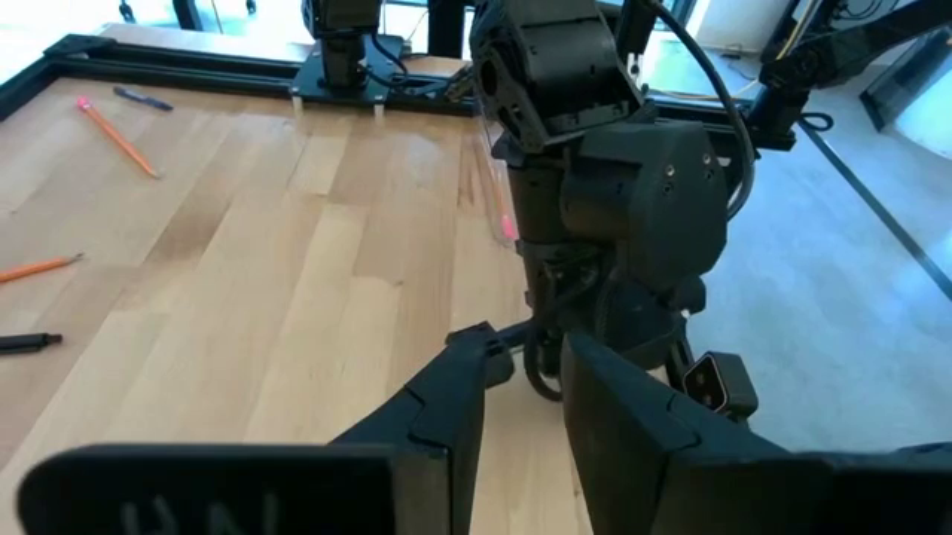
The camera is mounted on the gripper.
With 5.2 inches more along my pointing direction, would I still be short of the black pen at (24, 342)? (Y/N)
Y
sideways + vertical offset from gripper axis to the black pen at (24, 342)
14.0 inches left and 4.6 inches down
